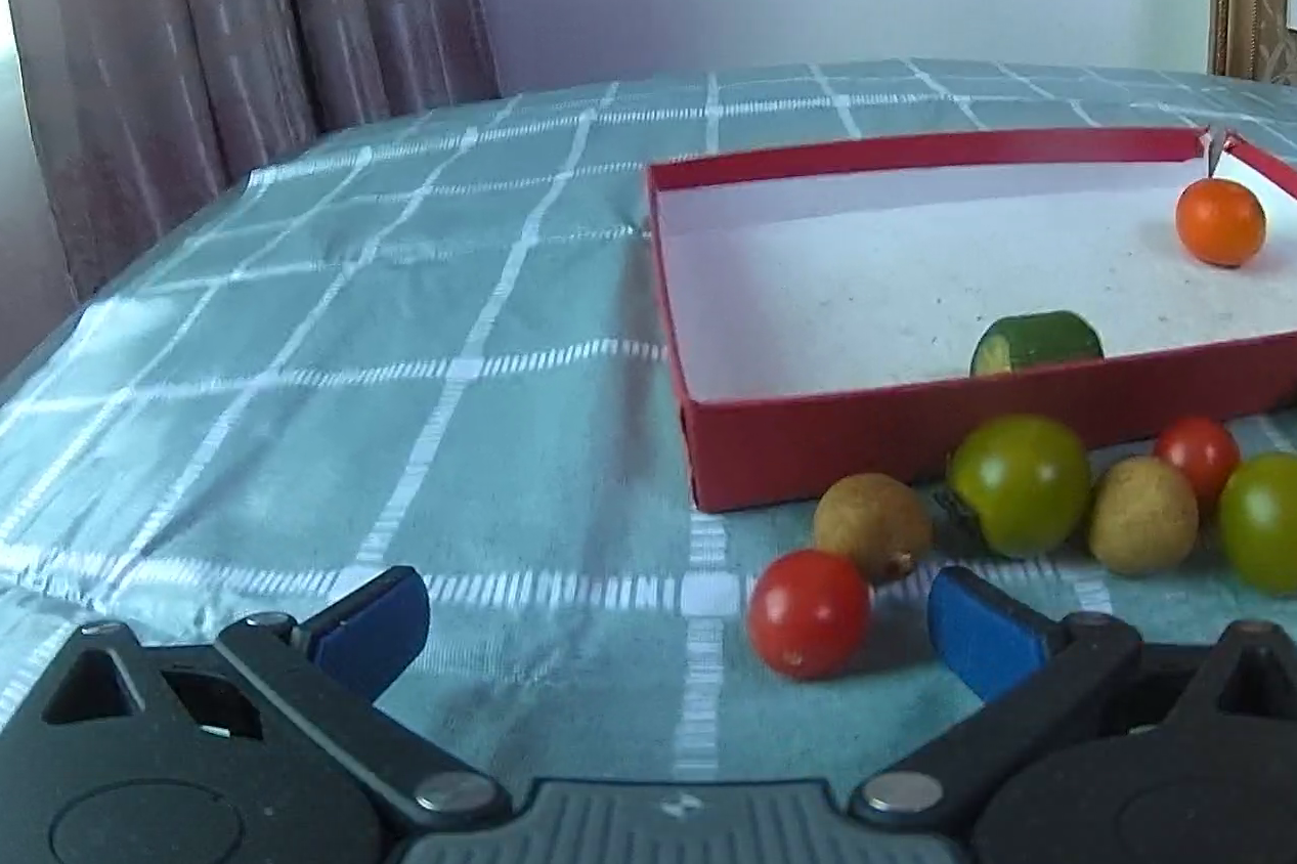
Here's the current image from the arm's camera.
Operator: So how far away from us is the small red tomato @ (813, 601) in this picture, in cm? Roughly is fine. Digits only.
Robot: 15
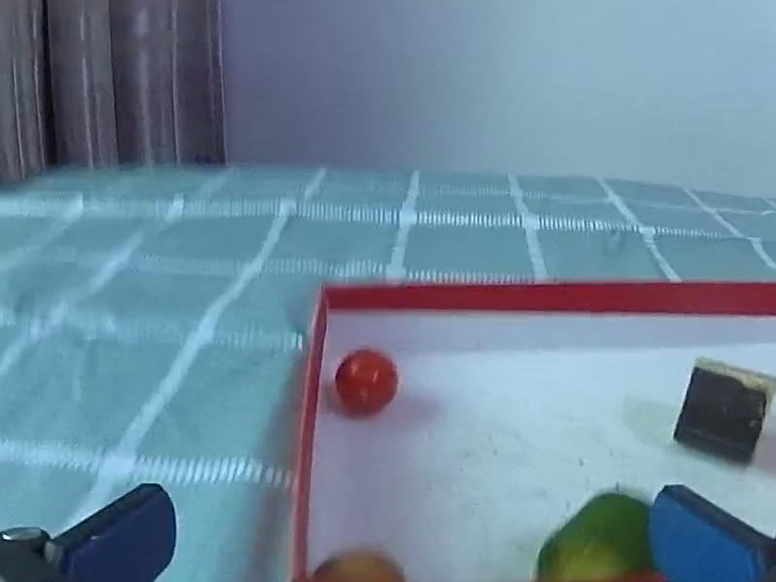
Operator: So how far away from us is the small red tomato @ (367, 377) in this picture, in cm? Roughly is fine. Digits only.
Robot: 29
